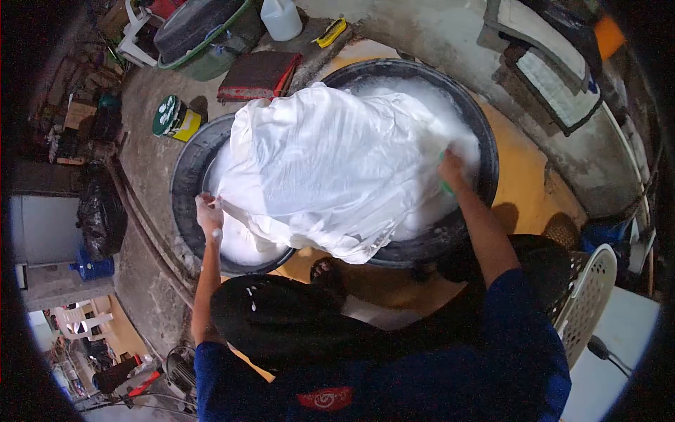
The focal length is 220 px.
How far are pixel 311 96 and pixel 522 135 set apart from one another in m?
0.828

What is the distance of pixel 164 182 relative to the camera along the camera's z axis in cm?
74.5

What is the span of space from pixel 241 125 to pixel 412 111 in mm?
487

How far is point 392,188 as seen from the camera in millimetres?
534

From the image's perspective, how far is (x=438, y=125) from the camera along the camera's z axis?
545 mm

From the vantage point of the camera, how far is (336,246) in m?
0.476

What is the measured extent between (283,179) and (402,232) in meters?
0.343

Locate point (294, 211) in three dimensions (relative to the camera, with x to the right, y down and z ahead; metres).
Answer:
(-0.106, 0.003, 0.466)

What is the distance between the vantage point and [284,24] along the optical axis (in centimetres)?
63.0

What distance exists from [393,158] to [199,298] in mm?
554

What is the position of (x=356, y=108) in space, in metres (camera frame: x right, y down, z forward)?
(0.034, -0.251, 0.490)

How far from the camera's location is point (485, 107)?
2.145ft

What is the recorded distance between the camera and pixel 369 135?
0.513 metres

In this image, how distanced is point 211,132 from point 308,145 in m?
0.380

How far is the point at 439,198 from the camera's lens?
1.816ft

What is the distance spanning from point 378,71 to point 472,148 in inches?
12.81

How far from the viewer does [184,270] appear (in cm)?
74.1

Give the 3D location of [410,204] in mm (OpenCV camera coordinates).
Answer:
(177, -15, 546)
